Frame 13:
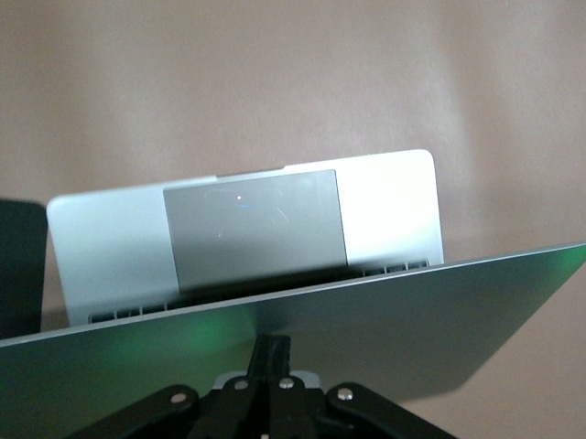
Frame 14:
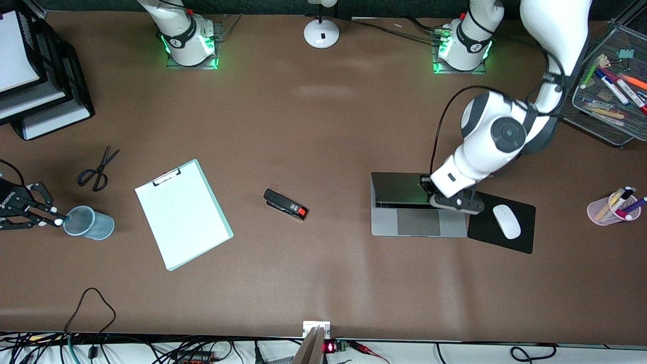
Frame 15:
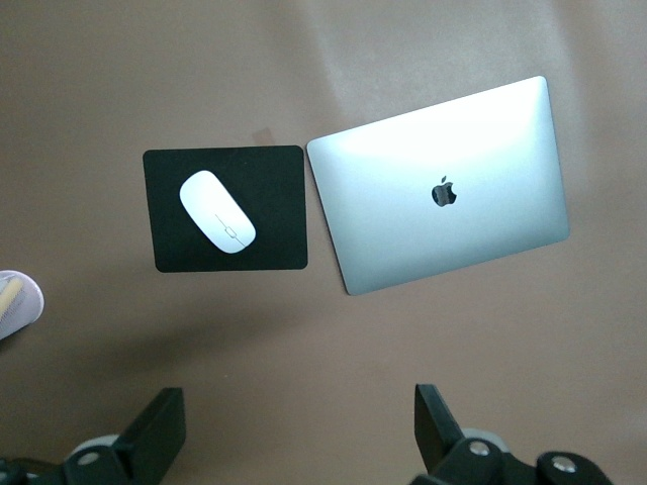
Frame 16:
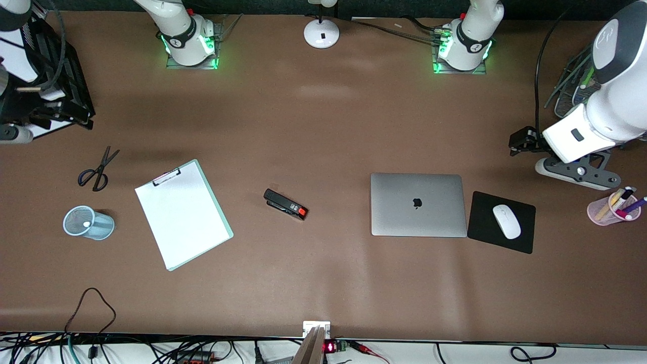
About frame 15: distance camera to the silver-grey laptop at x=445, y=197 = 50.4 cm
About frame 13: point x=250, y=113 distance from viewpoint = 28.4 cm
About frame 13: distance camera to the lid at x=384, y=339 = 19.4 cm
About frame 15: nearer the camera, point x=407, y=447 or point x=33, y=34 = point x=33, y=34
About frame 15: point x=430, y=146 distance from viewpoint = 49.1 cm
